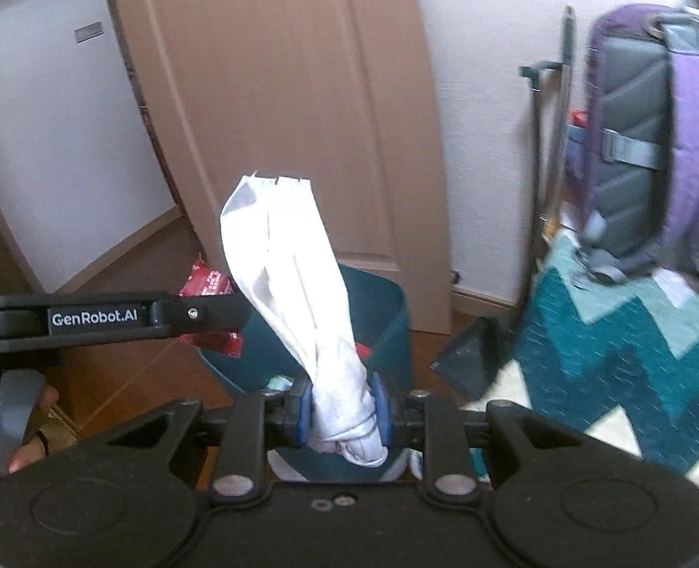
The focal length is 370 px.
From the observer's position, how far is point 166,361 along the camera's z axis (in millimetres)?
1140

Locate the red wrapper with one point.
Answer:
[207, 286]

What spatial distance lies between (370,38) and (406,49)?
2.80 inches

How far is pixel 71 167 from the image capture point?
5.062 feet

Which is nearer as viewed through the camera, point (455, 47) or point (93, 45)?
point (455, 47)

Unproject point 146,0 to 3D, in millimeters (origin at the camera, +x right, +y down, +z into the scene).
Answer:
(-523, -730, 653)

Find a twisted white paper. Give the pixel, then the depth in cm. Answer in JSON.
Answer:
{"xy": [293, 274], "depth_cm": 14.6}

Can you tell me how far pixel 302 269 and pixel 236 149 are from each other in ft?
2.789

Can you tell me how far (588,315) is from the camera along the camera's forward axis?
1.470 feet

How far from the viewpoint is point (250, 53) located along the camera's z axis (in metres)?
0.700

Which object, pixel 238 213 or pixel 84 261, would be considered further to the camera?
pixel 84 261

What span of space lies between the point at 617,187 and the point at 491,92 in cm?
33.7

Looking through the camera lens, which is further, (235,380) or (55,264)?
(55,264)

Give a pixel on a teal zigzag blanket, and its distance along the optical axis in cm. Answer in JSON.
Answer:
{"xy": [632, 350], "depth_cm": 38.2}

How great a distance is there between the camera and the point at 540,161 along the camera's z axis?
601mm

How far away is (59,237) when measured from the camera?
1587mm

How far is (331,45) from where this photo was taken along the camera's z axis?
63.7 centimetres

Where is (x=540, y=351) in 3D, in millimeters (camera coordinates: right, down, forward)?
(239, 84, 423)

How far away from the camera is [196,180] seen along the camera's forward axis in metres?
0.990

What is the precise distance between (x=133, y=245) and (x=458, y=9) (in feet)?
6.883
